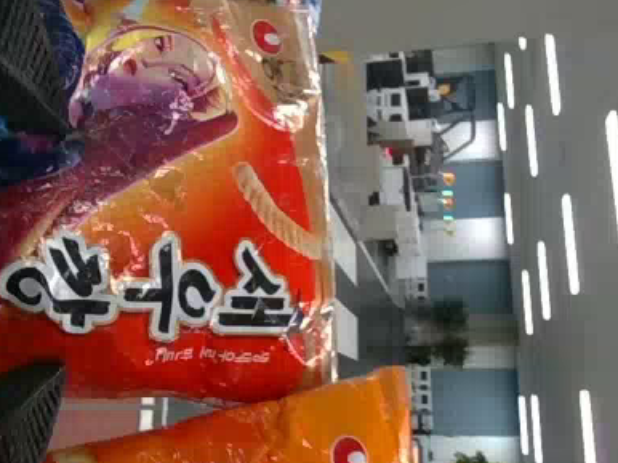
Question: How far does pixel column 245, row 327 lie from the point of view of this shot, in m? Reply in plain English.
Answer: In this image, the depth of pixel column 245, row 327 is roughly 0.201 m.

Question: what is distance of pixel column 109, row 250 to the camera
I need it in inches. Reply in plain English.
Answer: Pixel column 109, row 250 is at a depth of 7.3 in.

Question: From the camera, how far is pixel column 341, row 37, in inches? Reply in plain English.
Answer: From the viewpoint of this photo, pixel column 341, row 37 is 87.2 in away.

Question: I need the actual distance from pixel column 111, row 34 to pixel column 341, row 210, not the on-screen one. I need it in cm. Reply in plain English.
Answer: The direct distance between pixel column 111, row 34 and pixel column 341, row 210 works out to 601.8 cm.

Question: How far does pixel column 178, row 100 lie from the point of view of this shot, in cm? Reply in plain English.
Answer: Along the camera's viewing axis, pixel column 178, row 100 is 20.1 cm out.

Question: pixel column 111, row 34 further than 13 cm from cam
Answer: Yes.

